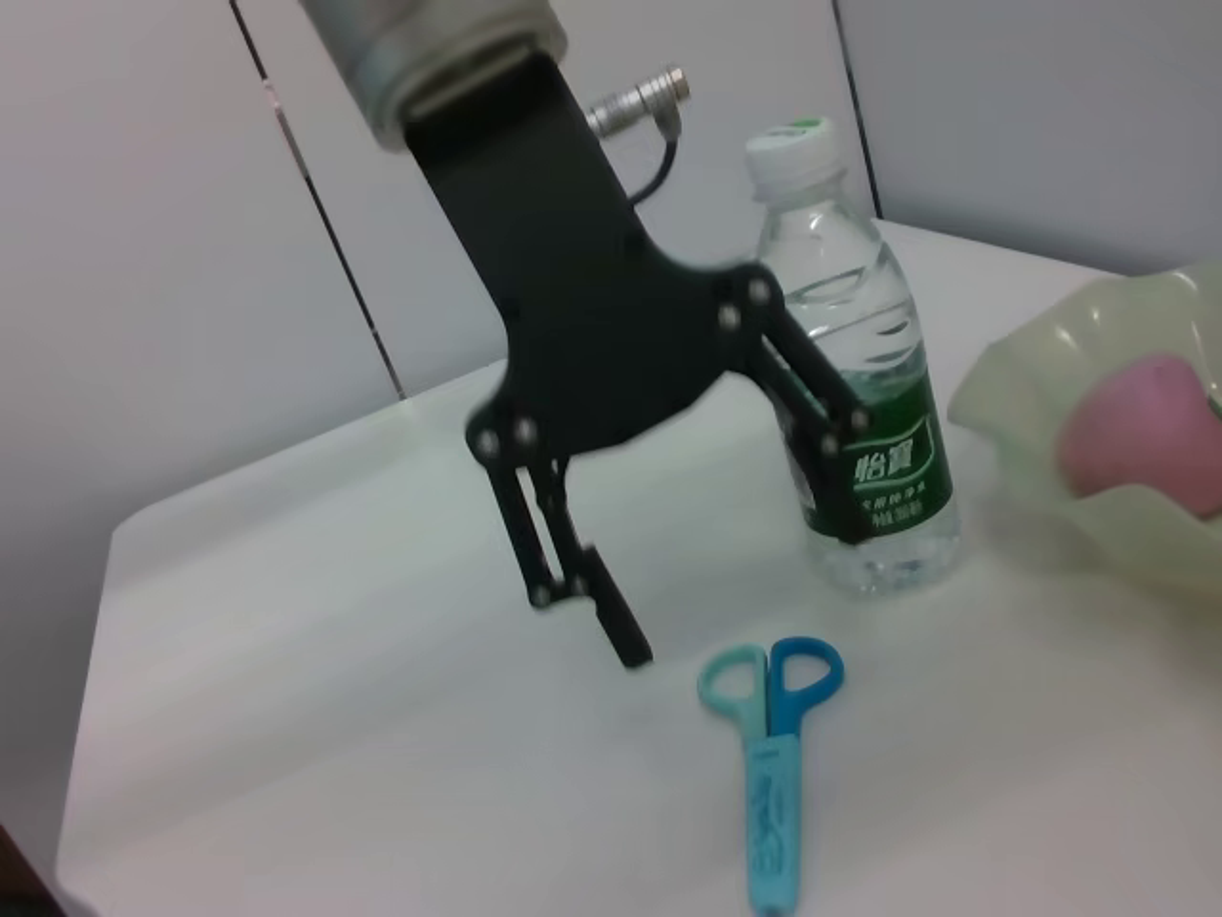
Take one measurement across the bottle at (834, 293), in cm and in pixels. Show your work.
Real size: about 17.9 cm
Opposite edges: (800, 123), (894, 590)
Size in pixels = sqrt((894 - 800)^2 + (590 - 123)^2) = 476 px
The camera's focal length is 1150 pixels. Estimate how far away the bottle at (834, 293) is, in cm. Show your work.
Depth = focal length * real size / size in pixels = 1150 * 17.9 / 476 = 43.2 cm
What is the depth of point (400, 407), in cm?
84.6
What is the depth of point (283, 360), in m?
0.833
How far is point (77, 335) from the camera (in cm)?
77.7
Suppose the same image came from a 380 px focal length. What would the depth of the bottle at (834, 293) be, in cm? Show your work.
Depth = focal length * real size / size in pixels = 380 * 17.9 / 476 = 14.3 cm
